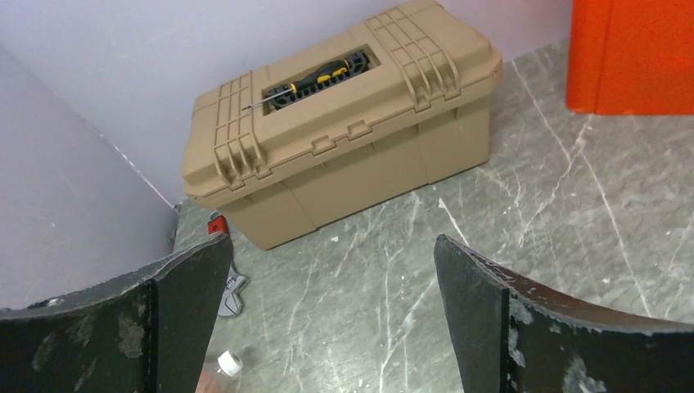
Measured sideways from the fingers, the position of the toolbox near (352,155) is 1.2 centimeters to the right.
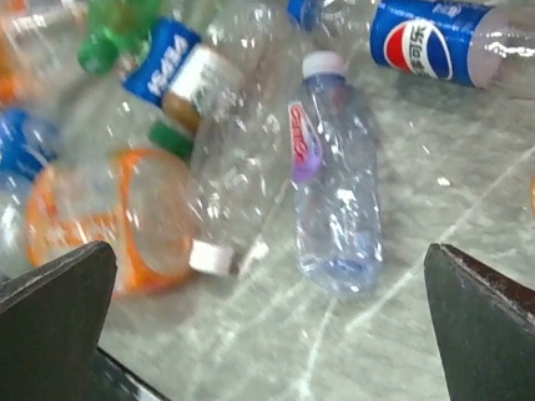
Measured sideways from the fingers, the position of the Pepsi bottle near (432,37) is 9.8 centimeters to the right.
